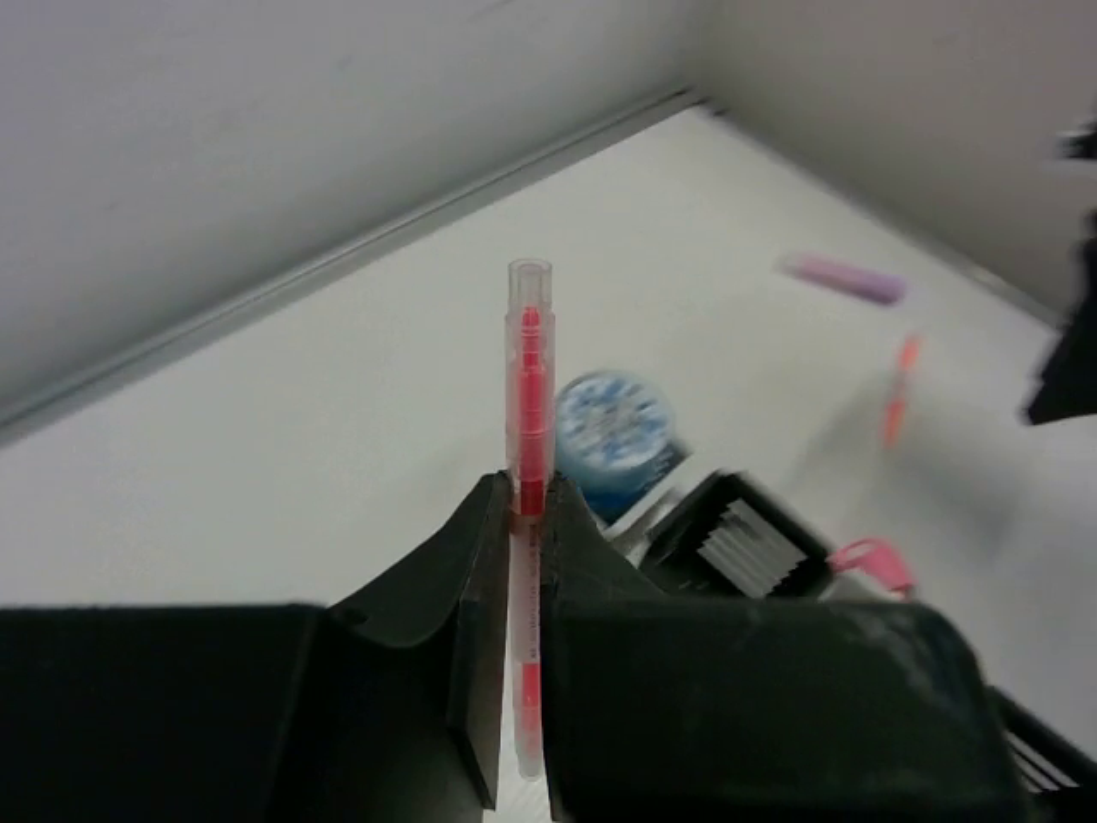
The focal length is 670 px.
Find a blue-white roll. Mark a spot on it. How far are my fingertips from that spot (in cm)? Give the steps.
Where the fingertips would meet: at (524, 496), depth ≈ 14.9 cm
Blue-white roll: at (614, 420), depth ≈ 35.0 cm
Forward = object depth - fingertip depth = 35.0 - 14.9 = 20.1 cm
Right of the fingertips ≈ 3.8 cm
Down from the fingertips ≈ -1.4 cm
Total distance = √(forward² + right² + down²) = √(20.1² + 3.8² + (-1.4)²) = 20.5 cm
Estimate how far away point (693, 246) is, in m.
0.653
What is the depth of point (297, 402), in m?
0.498
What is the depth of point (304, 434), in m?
0.483
